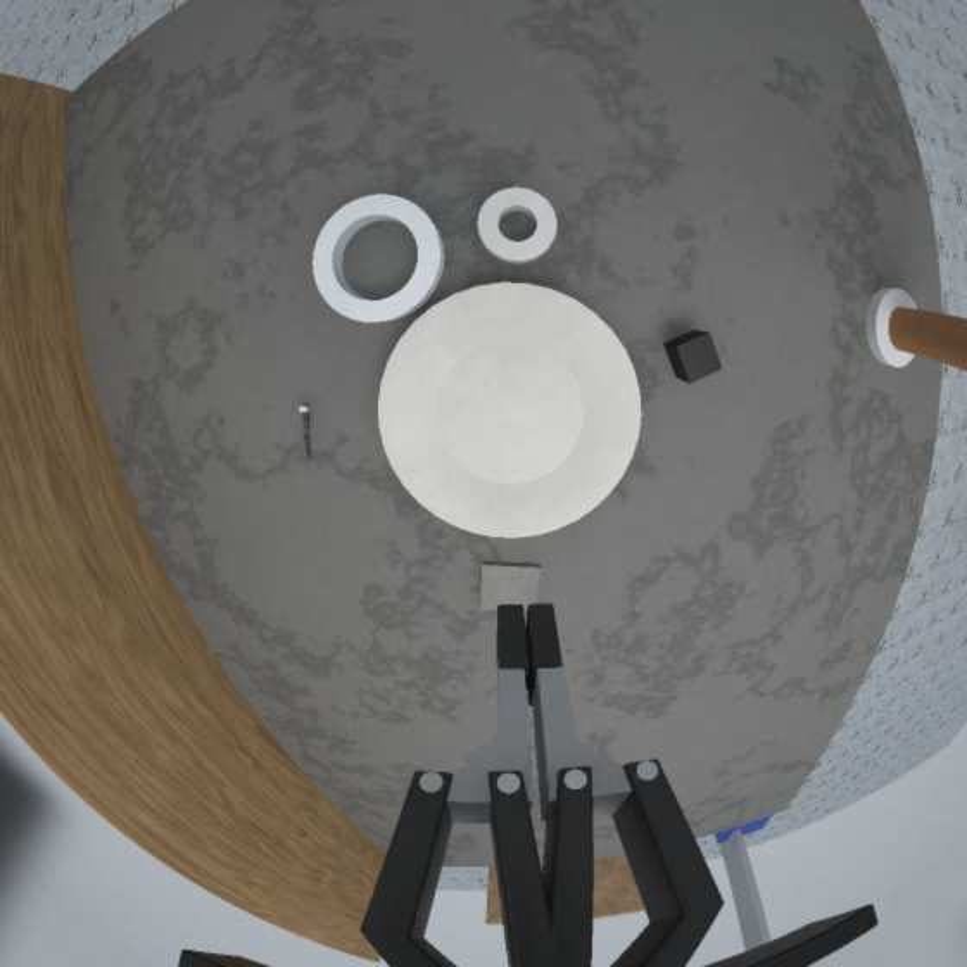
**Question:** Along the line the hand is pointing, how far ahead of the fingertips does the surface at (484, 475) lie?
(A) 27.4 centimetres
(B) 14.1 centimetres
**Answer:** A

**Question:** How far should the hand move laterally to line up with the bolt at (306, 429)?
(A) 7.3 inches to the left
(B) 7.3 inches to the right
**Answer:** A

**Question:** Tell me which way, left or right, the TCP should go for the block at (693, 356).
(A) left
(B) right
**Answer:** B

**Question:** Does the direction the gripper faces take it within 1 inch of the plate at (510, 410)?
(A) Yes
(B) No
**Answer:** B

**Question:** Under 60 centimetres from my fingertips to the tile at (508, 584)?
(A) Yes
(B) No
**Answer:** A

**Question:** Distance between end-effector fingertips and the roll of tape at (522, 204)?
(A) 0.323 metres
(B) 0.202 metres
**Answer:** A

